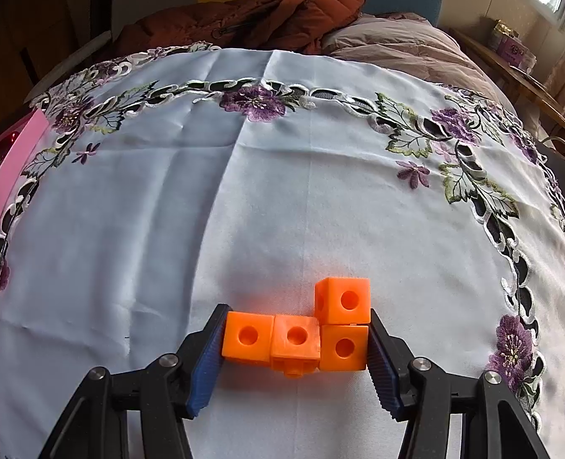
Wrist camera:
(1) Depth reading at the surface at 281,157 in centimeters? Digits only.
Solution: 16.8
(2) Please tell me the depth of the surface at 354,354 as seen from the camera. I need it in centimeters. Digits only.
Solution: 9.2
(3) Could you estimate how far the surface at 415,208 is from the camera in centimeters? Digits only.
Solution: 15.5
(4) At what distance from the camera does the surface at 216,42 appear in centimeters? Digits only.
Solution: 41.0
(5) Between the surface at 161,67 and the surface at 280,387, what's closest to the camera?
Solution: surface at 280,387
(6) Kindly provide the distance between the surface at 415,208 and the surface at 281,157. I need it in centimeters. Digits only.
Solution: 9.6
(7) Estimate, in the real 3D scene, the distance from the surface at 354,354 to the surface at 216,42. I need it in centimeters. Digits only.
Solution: 55.9
